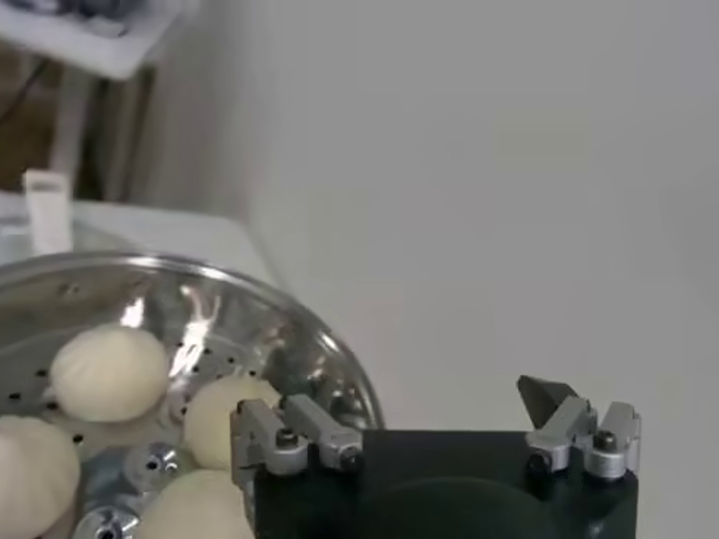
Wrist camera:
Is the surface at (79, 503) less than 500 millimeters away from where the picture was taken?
yes
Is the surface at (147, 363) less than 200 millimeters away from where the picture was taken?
no
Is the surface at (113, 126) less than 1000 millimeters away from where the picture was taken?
no
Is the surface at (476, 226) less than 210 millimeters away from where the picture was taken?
no
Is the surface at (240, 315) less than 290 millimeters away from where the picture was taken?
no
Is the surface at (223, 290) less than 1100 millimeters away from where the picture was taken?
yes
